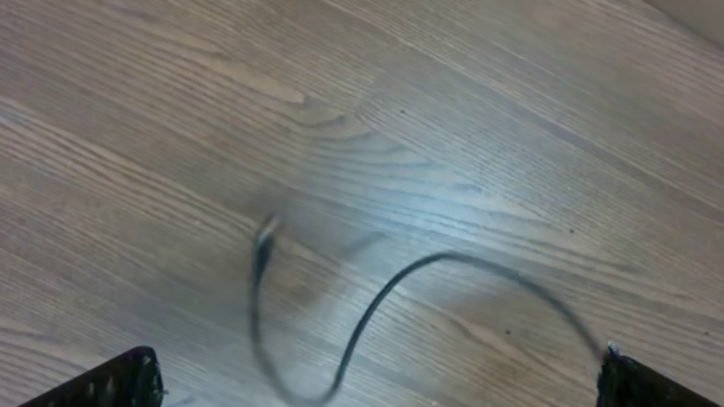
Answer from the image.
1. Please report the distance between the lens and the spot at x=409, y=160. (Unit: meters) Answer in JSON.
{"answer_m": 0.427}
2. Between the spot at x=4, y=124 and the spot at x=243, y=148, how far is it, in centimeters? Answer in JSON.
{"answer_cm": 19.7}
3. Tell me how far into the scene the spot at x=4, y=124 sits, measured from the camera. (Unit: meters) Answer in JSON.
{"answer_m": 0.398}
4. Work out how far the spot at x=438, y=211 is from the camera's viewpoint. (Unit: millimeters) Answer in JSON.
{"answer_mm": 427}
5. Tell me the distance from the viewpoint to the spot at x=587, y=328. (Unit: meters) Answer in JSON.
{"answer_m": 0.435}
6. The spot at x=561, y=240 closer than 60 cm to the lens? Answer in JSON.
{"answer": true}
